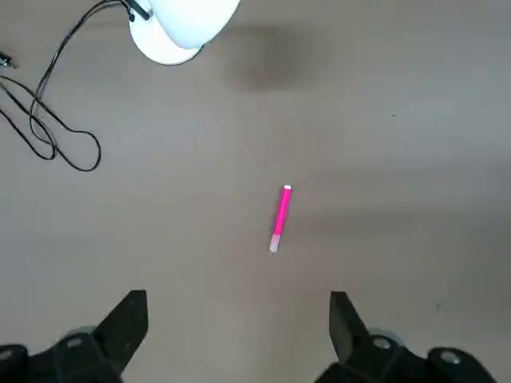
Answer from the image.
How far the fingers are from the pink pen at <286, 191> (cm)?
43.8cm
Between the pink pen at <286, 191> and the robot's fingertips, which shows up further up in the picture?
the pink pen at <286, 191>
